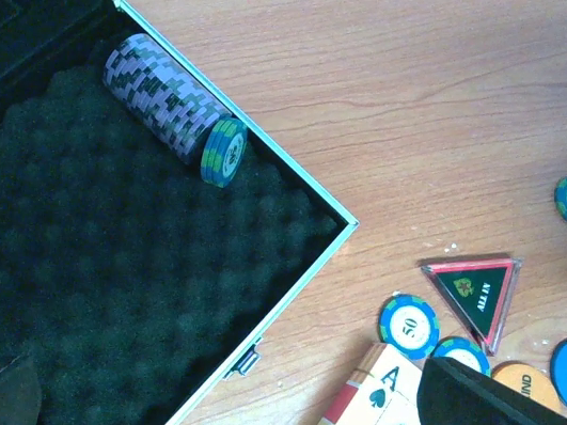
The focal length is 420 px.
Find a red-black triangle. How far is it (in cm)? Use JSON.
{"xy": [477, 286], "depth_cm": 27.4}
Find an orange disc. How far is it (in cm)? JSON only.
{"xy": [520, 377], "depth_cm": 26.3}
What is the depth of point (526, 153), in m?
0.30
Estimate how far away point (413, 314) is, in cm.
26.6
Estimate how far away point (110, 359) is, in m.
0.23
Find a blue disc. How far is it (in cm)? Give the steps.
Position in the image: (408, 321)
Edge pixels: (383, 308), (437, 343)
Apparent span = sqrt((437 - 383)^2 + (343 - 308)^2) = 64 px
True span: about 4.0 cm
Depth = focal length * true span / apparent span = 420 * 4.0 / 64 = 26.2 cm
